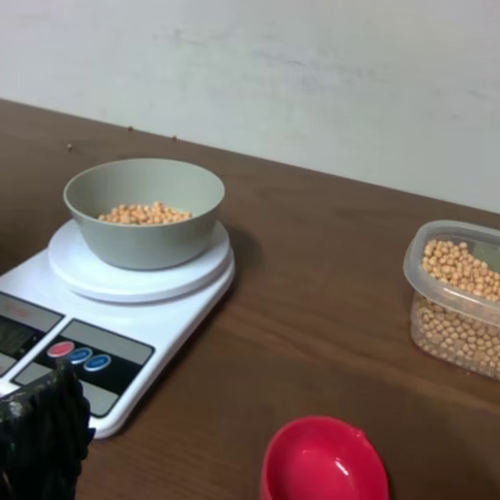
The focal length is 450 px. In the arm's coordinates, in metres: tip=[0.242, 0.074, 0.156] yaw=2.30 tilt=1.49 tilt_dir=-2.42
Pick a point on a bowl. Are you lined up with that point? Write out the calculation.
Bowl: at (140, 181)
Spot straight below the gripper: below the image
Offset right in the image ~ -0.136 m
Offset up in the image ~ 0.305 m
Image right, in the arm's axes = (cos(yaw), sin(yaw)) = (cos(2.30), sin(2.30)) = (-0.666, 0.746)
Image up, in the arm's axes = (-sin(yaw), cos(yaw)) = (-0.746, -0.666)
Move = offset right * image right + offset up * image up = -0.136 * (-0.666, 0.746) + 0.305 * (-0.746, -0.666) = (-0.137, -0.305) m
New position = tip + move = (0.242, 0.074) + (-0.137, -0.305) = (0.105, -0.231) m
Length of the move = sqrt((-0.137)**2 + (-0.305)**2) = 0.334 m
Lined up (within 0.02 m)? 0.334 >= 0.02, so no
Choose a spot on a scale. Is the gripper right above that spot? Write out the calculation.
Scale: at (93, 313)
Spot straight below the gripper: below the image
Offset right in the image ~ -0.134 m
Offset up in the image ~ 0.183 m
Image right, in the arm's axes = (cos(yaw), sin(yaw)) = (cos(2.30), sin(2.30)) = (-0.666, 0.746)
Image up, in the arm's axes = (-sin(yaw), cos(yaw)) = (-0.746, -0.666)
Move = offset right * image right + offset up * image up = -0.134 * (-0.666, 0.746) + 0.183 * (-0.746, -0.666) = (-0.047, -0.222) m
New position = tip + move = (0.242, 0.074) + (-0.047, -0.222) = (0.195, -0.148) m
Length of the move = sqrt((-0.047)**2 + (-0.222)**2) = 0.227 m
Lined up (within 0.02 m)? 0.227 >= 0.02, so no
